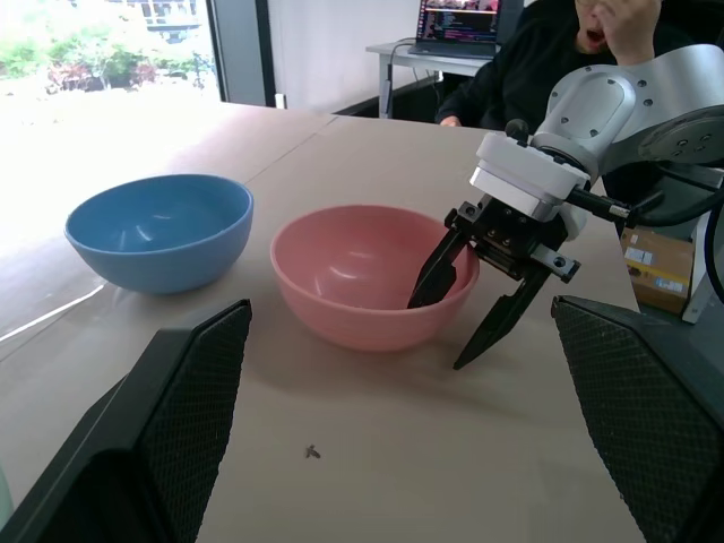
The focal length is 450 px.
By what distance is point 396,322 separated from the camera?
24.6 cm

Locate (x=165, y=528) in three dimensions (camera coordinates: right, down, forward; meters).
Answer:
(-0.028, 0.037, 0.063)

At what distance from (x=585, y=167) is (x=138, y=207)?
1.134ft

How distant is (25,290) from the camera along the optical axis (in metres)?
0.328

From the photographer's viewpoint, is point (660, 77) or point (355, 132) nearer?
point (660, 77)

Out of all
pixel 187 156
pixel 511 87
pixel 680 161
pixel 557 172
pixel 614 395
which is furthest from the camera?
pixel 511 87

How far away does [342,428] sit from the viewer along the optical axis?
0.753 ft

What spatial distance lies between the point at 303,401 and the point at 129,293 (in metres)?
0.172

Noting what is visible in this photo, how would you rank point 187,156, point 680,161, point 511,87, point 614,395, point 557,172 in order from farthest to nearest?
point 511,87 > point 187,156 > point 680,161 > point 557,172 > point 614,395

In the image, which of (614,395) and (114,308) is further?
(114,308)

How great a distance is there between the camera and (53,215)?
1.422 feet

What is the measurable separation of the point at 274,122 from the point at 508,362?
1.893ft

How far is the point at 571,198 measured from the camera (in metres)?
0.219

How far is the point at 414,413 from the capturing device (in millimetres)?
238

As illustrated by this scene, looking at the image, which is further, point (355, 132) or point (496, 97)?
point (496, 97)

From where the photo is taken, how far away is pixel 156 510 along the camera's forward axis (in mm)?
62

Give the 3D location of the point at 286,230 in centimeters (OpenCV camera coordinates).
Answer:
(-5.3, -3.0, 31.1)

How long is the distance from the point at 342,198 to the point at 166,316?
0.225m

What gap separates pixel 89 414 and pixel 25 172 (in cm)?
62.3

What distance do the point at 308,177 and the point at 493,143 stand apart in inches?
12.53

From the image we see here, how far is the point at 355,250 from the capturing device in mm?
347

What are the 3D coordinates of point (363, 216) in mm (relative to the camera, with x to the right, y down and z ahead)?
(1, -43, 342)

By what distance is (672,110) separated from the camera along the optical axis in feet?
0.858
